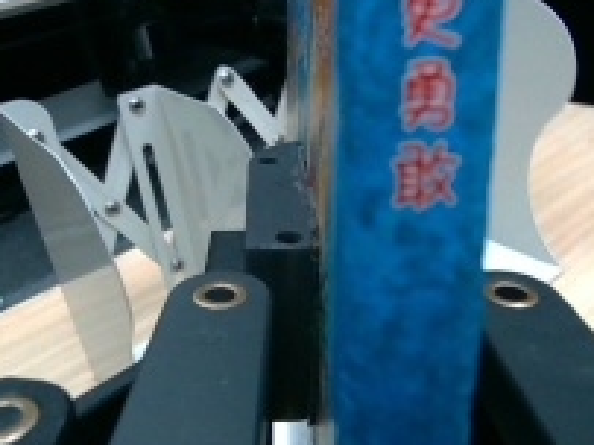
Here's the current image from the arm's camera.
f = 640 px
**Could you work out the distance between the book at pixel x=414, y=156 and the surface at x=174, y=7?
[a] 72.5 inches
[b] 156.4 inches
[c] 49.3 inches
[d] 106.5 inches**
a

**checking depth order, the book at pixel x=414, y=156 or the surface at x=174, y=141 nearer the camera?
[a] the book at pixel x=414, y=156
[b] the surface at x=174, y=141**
a

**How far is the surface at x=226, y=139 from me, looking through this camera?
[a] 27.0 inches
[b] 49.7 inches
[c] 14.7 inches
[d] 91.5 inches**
c

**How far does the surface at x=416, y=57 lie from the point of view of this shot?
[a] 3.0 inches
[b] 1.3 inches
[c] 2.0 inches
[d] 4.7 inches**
c

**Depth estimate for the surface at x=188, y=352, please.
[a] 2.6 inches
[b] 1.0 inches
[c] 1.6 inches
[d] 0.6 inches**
a

